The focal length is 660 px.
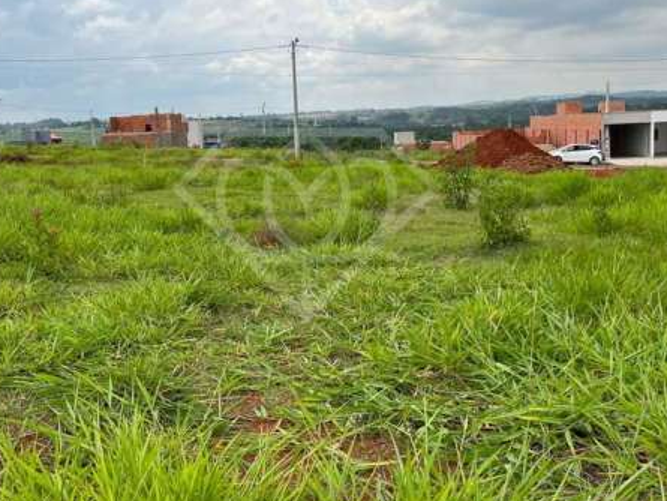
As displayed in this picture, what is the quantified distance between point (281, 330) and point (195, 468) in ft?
5.14

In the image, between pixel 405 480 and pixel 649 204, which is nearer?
pixel 405 480

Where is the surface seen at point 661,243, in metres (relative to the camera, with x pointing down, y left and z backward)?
(-0.05, -2.44, -4.98)

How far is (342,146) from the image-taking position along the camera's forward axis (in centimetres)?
1076

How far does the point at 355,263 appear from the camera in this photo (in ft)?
14.9

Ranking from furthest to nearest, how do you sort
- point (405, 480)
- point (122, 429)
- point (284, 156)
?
point (284, 156)
point (122, 429)
point (405, 480)

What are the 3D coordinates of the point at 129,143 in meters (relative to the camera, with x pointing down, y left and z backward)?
(-5.95, 11.32, -36.08)

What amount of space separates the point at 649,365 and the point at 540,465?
0.71 m

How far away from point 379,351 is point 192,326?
98 cm

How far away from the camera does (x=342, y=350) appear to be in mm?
2794

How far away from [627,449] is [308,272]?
102 inches

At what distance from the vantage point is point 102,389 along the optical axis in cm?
223

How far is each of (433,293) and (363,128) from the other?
561 cm

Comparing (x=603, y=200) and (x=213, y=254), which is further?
(x=603, y=200)

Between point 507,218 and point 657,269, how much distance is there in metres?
1.63

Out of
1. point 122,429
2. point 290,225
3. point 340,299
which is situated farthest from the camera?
point 290,225

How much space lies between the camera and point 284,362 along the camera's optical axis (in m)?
2.69

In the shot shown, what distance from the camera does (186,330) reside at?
2984mm

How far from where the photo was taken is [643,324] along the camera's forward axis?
2.57 meters

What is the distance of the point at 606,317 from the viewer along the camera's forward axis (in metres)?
2.84

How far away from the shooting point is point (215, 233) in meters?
5.61

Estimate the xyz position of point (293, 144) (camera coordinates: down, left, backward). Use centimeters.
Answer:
(-301, 116, -1866)

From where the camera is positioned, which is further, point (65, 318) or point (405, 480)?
point (65, 318)
